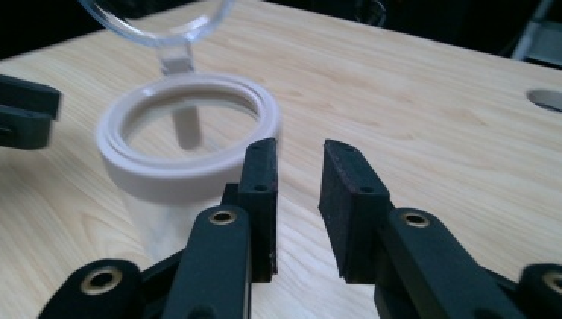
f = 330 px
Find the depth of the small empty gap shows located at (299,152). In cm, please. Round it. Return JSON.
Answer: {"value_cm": 27}
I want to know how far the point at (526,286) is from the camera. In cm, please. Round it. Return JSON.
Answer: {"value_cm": 6}
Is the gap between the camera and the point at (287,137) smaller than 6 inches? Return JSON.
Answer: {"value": false}
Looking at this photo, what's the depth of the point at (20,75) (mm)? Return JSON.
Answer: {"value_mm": 373}
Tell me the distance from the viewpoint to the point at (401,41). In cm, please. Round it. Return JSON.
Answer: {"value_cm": 45}
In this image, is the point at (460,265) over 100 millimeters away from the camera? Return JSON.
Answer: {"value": false}
